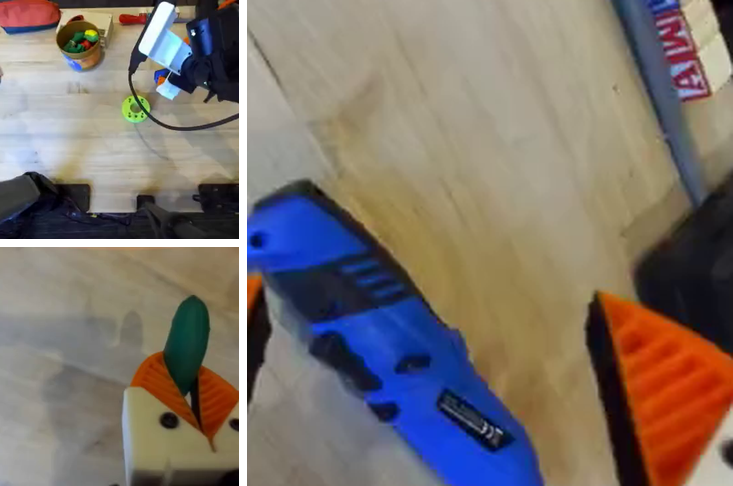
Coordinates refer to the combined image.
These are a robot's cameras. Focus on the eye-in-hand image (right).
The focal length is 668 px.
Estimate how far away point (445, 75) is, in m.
0.33
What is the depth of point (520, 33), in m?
0.36
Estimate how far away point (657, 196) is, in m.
0.44
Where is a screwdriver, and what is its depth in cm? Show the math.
Location: (379, 353)
Edges: (359, 394), (441, 322)
Size in pixels = sqrt((441 - 359)**2 + (394 - 322)**2) = 109 px
Physical size ~ 4.7 cm
Distance from the camera = focal length * physical size / size in pixels = 668 * 4.7 / 109 = 28.8 cm
